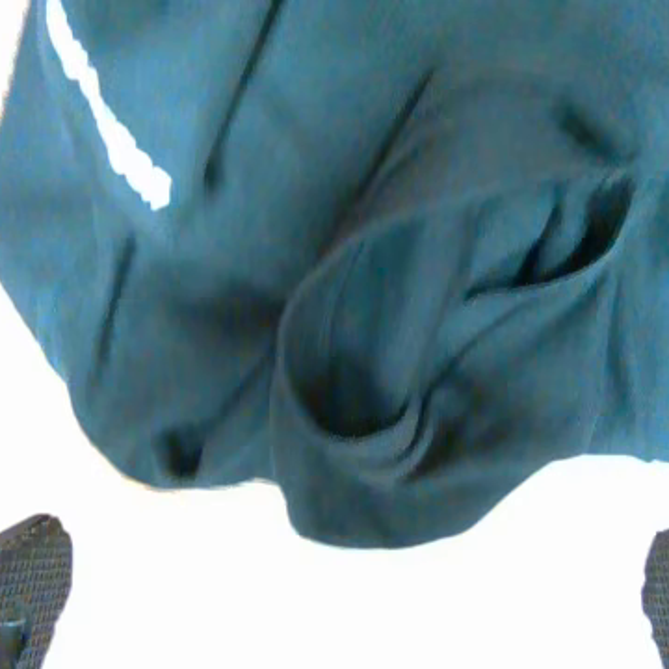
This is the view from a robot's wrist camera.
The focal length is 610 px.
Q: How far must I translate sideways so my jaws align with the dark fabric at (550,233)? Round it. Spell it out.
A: six centimetres to the right
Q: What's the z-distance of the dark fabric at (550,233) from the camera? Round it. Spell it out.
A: nineteen centimetres
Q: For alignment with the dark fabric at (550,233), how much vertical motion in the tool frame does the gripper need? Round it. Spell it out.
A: two centimetres up
